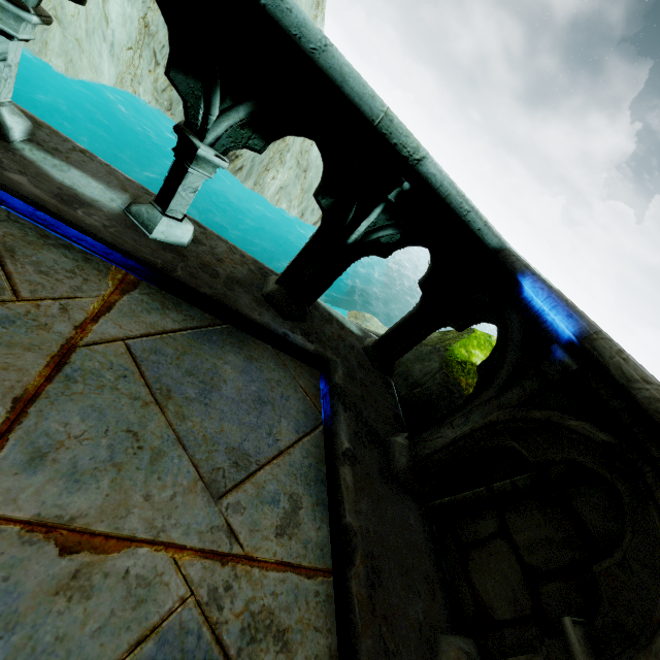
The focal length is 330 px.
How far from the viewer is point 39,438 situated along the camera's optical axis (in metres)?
1.06

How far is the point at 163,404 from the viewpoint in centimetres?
141

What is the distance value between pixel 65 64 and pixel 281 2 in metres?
19.0

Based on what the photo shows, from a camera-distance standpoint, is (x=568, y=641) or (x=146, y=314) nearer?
(x=568, y=641)

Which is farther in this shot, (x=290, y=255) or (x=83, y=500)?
(x=290, y=255)

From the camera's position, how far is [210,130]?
164 cm

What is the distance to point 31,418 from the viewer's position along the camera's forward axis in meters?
1.08

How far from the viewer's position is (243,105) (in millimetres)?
1586

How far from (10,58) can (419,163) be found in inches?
75.6

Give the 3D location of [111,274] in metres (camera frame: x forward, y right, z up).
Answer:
(1.67, -1.10, 0.28)

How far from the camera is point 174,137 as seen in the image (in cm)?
1848

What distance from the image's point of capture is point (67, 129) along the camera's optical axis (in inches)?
568

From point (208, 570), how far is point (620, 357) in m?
1.75

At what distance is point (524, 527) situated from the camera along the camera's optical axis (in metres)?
1.57

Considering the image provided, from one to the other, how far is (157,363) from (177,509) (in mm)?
642

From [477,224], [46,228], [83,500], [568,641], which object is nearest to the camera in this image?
[83,500]

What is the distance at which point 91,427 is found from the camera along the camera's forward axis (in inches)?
46.4

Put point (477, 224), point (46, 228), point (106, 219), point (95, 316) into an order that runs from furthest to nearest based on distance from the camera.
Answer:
point (477, 224) > point (106, 219) > point (46, 228) > point (95, 316)

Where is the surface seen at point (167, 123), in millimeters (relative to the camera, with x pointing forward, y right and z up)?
(18234, -8975, 11425)

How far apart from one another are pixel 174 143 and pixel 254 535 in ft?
72.7

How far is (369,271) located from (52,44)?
27.9 m

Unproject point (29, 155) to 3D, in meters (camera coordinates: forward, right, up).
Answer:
(1.63, -1.49, 0.86)
